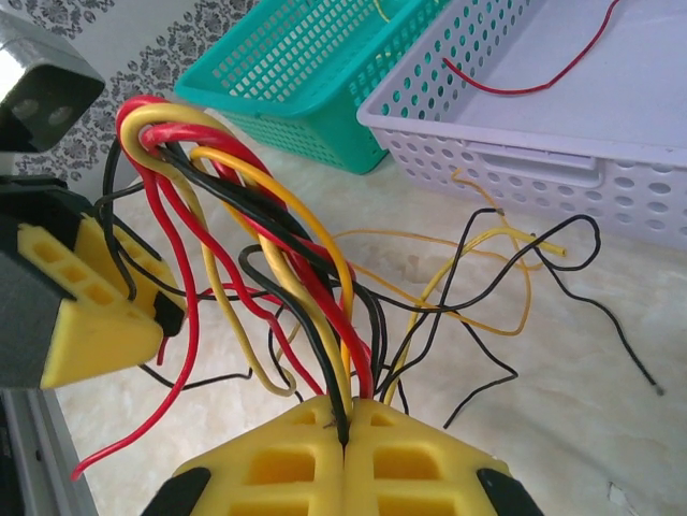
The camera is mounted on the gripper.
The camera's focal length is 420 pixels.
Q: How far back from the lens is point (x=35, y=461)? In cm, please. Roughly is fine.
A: 37 cm.
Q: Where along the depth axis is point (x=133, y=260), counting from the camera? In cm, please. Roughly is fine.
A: 18 cm.
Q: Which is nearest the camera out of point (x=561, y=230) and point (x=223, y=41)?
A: Point (x=561, y=230).
